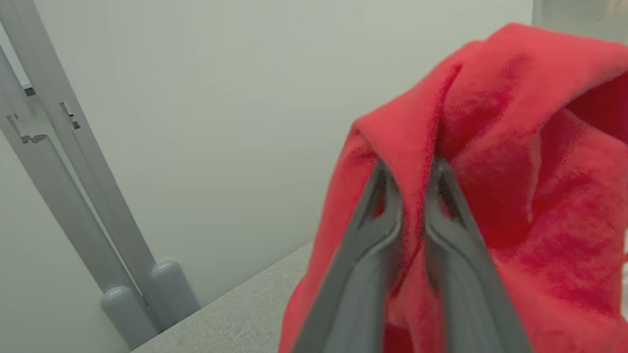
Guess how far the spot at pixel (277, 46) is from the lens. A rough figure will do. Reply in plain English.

The spot at pixel (277, 46) sits about 60 centimetres away.

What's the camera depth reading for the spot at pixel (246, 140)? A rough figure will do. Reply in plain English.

Close to 64 centimetres.

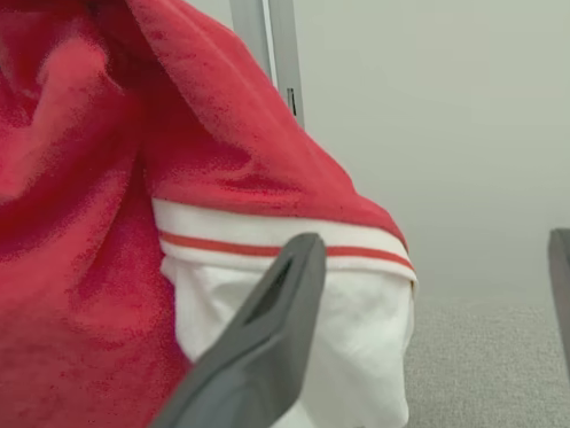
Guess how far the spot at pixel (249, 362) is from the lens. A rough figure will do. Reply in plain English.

The spot at pixel (249, 362) sits about 9 centimetres away.

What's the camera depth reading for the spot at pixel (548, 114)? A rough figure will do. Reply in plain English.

Close to 65 centimetres.

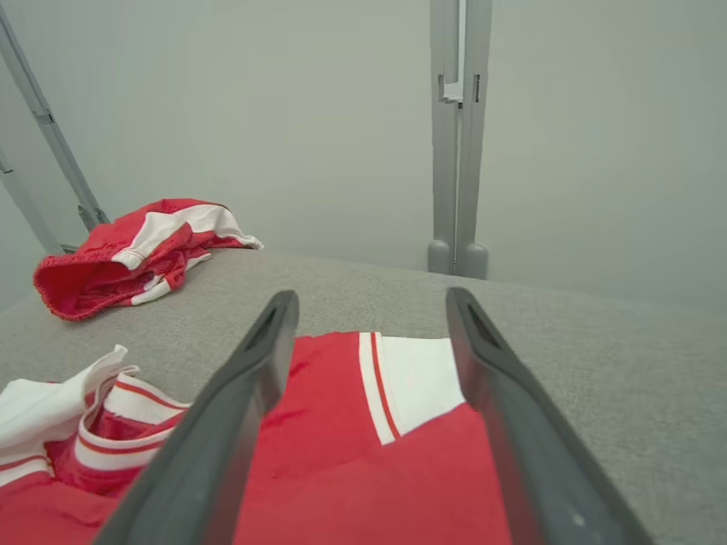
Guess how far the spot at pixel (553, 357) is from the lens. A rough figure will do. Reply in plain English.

The spot at pixel (553, 357) sits about 26 centimetres away.

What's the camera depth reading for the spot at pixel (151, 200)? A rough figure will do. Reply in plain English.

Close to 93 centimetres.

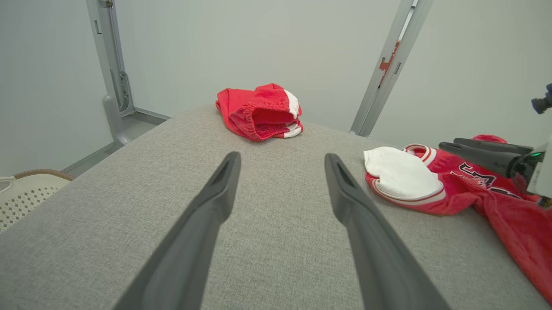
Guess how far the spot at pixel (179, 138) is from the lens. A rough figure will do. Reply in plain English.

The spot at pixel (179, 138) sits about 34 centimetres away.

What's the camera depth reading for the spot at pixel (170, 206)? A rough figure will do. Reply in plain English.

Close to 23 centimetres.

